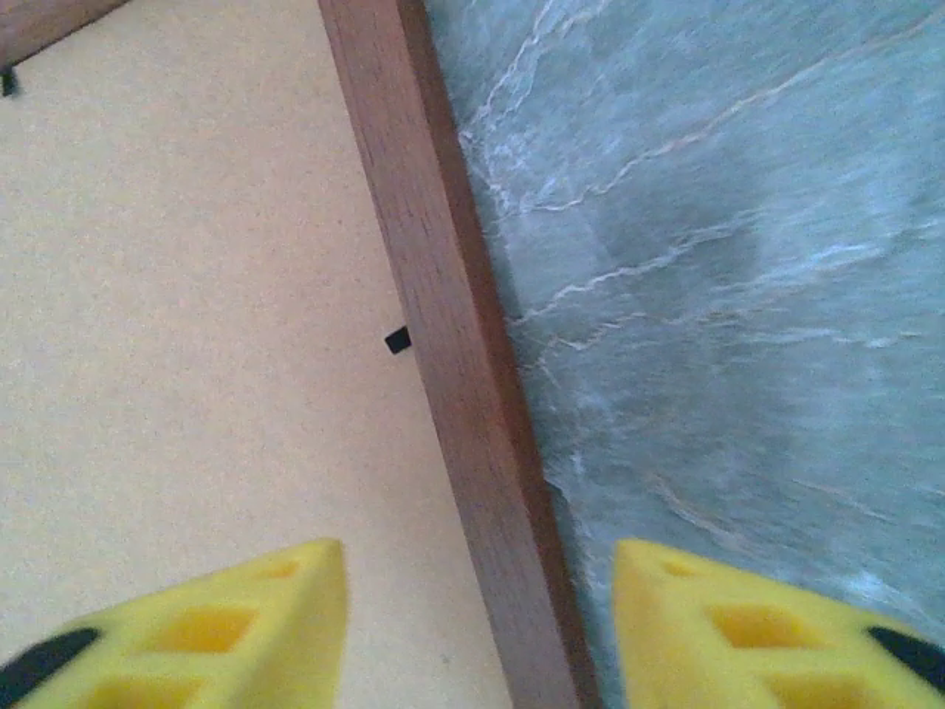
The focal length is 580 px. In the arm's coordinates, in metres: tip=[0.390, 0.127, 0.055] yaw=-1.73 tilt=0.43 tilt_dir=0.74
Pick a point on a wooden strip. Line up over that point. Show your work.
Wooden strip: at (381, 45)
Where the gripper would land: (522, 500)
Offset right in the picture ≈ -0.026 m
Offset up in the picture ≈ 0.087 m
Picture right, in the arm's axes = (cos(yaw), sin(yaw)) = (cos(-1.73), sin(-1.73)) = (-0.159, -0.987)
Picture up, in the arm's axes = (-sin(yaw), cos(yaw)) = (0.987, -0.159)
Move = offset right * picture right + offset up * picture up = -0.026 * (-0.159, -0.987) + 0.087 * (0.987, -0.159) = (0.090, 0.012) m
Target = tip + move = (0.390, 0.127) + (0.090, 0.012) = (0.480, 0.139) m
Distance to move = sqrt(0.090^2 + 0.012^2) = 0.091 m
Lined up before the move (within 0.02 m)? 0.091 >= 0.02, so no
